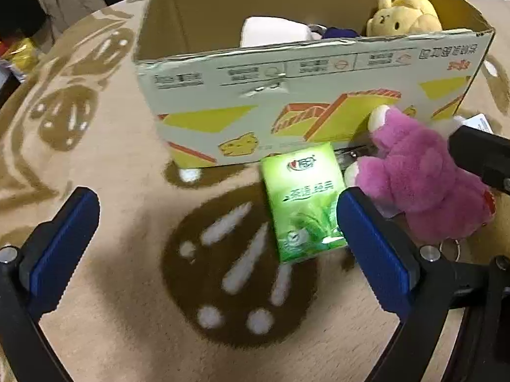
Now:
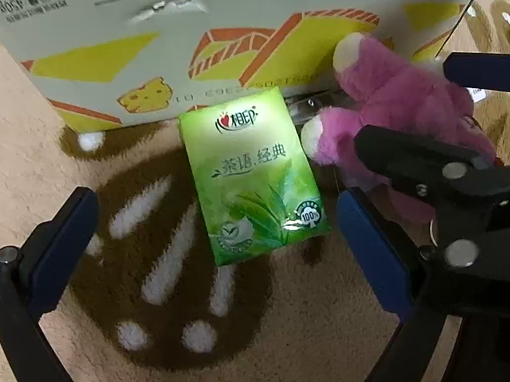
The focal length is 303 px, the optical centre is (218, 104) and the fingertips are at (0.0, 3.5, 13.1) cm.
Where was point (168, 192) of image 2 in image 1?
[248, 213]
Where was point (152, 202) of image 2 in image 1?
[236, 219]
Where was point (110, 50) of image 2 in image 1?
[223, 113]
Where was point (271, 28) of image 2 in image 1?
[327, 103]
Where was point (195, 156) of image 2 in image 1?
[271, 187]
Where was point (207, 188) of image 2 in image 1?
[279, 208]
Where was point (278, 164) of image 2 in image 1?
[327, 194]
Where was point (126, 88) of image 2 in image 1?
[227, 138]
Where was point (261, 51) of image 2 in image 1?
[320, 118]
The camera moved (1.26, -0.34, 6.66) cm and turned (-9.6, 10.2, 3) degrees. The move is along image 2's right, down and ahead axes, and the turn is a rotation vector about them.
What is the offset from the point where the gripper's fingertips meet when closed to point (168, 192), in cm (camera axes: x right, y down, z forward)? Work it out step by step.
Match in image 1: (248, 213)
Lens distortion: too large to triangulate
Depth by eye ≈ 15.0 cm
Right of the camera ≈ -2.6 cm
Down from the camera ≈ 4.5 cm
From the fingertips = (right, down, depth) − fingertips = (-2.6, 4.5, 15.0) − (0.0, 3.5, 13.1) = (-2.6, 1.0, 1.9) cm
Would the fingertips close on that exact spot? no
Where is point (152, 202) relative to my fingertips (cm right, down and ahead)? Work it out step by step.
Match in image 1: (236, 219)
Lens distortion: too large to triangulate
Depth by eye ≈ 14.8 cm
Right of the camera ≈ -3.4 cm
Down from the camera ≈ 5.0 cm
From the fingertips = (right, down, depth) − fingertips = (-3.4, 5.0, 14.8) − (0.0, 3.5, 13.1) = (-3.4, 1.5, 1.7) cm
Would the fingertips close on that exact spot? no
